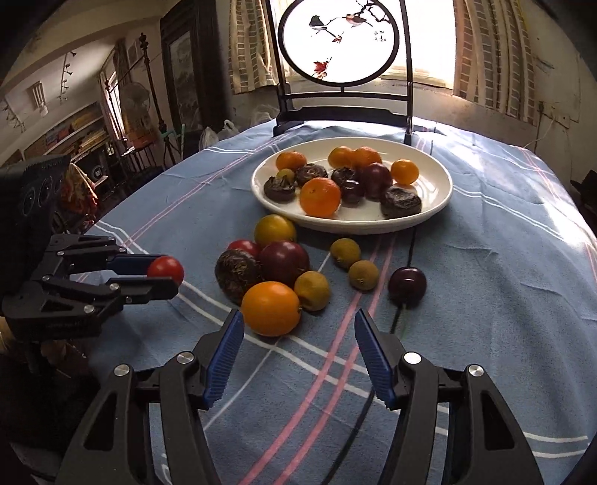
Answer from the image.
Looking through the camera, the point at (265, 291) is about 14.4 cm away.
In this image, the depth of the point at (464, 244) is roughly 18.6 cm.
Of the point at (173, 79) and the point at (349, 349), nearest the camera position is the point at (349, 349).
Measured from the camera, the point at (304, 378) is 12.3 cm away.
